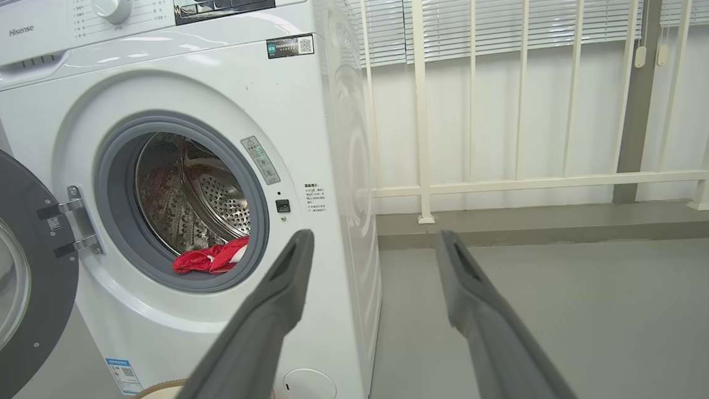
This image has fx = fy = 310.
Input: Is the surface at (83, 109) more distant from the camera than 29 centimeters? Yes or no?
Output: Yes.
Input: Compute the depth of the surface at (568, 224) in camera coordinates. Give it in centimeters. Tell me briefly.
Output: Estimated at 118.7 centimeters.
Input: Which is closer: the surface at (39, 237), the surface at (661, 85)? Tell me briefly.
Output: Looks like the surface at (39, 237).
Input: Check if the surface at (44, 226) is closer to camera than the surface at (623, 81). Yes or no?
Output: Yes.
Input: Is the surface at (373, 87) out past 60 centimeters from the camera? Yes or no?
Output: Yes.
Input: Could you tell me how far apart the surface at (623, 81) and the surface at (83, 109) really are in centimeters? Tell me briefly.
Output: Approximately 162.5 centimeters.
